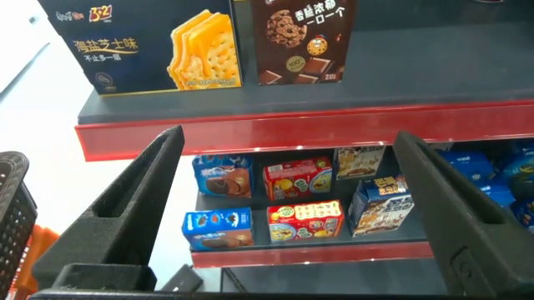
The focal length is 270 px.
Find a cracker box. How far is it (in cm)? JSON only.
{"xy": [309, 220], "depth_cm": 50.6}
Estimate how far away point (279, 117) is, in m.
0.258
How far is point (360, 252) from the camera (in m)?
0.560
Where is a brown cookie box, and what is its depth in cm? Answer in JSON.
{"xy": [303, 27], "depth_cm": 23.1}
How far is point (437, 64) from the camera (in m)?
0.298
